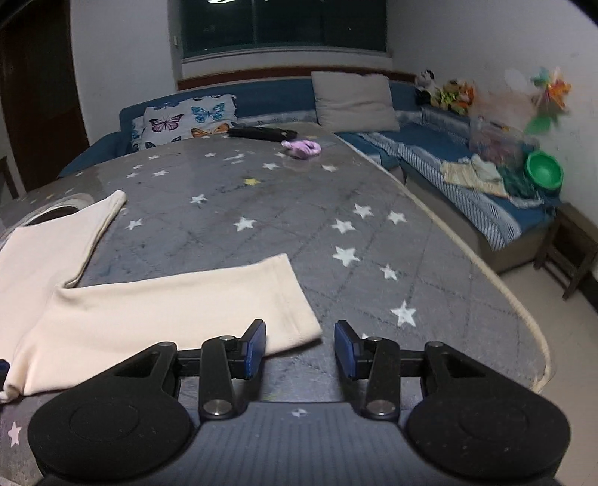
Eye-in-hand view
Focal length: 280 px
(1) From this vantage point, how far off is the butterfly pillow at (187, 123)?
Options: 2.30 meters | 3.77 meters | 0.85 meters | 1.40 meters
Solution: 1.40 meters
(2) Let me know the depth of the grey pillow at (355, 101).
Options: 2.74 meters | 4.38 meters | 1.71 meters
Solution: 1.71 meters
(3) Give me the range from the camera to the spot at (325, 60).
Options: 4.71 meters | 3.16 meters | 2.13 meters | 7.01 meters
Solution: 2.13 meters
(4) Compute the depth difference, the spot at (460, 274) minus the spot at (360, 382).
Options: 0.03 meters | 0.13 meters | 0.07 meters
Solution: 0.07 meters
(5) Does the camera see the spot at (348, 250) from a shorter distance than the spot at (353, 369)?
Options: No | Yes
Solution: No
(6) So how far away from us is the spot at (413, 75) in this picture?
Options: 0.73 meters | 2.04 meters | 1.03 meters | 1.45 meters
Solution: 2.04 meters
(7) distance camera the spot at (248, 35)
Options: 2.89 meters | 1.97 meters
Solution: 1.97 meters
